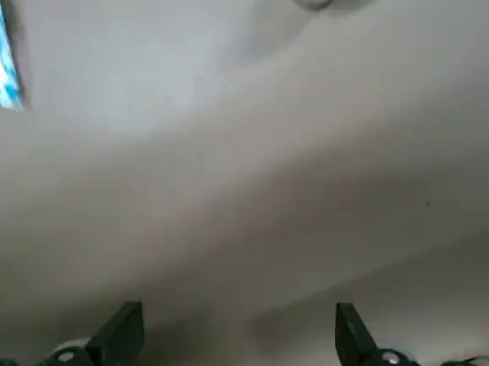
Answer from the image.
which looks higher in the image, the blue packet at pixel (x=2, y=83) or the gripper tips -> The blue packet at pixel (x=2, y=83).
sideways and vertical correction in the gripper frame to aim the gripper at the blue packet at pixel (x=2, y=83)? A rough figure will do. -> Left: 24 cm, up: 14 cm.
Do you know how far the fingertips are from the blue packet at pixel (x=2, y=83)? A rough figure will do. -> Approximately 34 cm.
